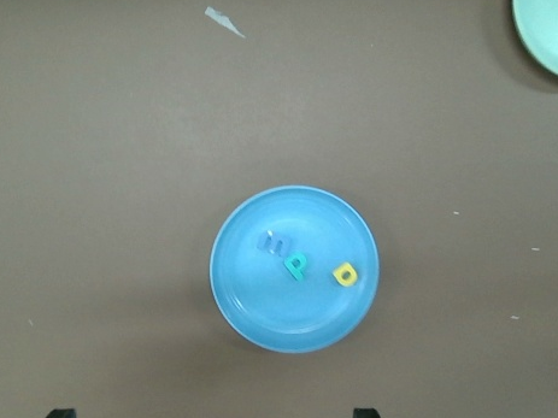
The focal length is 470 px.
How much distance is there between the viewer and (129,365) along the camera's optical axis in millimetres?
558

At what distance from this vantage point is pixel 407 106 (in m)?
0.572

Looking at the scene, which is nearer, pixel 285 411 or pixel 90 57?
pixel 90 57

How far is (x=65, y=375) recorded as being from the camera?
552mm

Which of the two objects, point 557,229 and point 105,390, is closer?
point 105,390

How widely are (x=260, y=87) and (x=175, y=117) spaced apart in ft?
0.348

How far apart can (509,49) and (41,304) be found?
63.7 cm

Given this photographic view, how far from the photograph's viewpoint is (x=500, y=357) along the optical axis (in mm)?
598

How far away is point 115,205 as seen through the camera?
547mm

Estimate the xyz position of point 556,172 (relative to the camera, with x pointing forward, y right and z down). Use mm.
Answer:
(592, 335, -43)

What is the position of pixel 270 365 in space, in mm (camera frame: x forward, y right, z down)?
(573, -11, 196)

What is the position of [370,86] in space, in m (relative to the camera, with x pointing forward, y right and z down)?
(0.567, 0.106, -0.143)

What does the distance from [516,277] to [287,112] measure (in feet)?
1.146

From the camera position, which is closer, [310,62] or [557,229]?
[310,62]

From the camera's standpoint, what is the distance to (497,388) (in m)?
0.600

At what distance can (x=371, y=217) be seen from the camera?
0.575 metres

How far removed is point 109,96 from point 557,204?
0.555m

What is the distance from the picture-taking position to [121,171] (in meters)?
0.546

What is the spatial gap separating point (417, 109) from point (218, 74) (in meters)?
0.238

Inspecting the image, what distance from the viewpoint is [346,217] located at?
55.7cm

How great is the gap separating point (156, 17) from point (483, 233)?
1.531 ft
